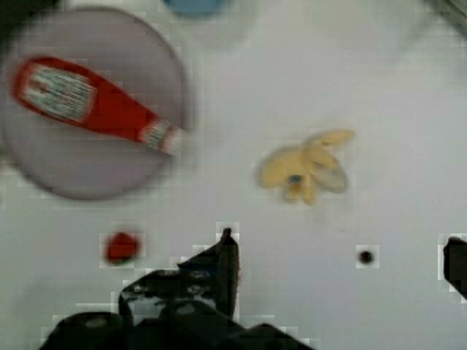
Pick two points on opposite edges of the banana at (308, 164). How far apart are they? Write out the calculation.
True size ≈ 6.7 cm
Endpoints: (300, 143), (318, 189)
Size in the image = √((318 - 300)² + (189 - 143)²) = 49 px
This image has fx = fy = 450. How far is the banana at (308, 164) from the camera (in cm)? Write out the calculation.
Distance from the camera = focal length × true size / size in the image = 450 × 6.7 / 49 = 61.5 cm
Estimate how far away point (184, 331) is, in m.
0.094
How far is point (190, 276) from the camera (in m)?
0.124
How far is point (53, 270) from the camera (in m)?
0.589
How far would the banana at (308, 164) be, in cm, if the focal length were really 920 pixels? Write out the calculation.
Distance from the camera = focal length × true size / size in the image = 920 × 6.7 / 49 = 125.8 cm
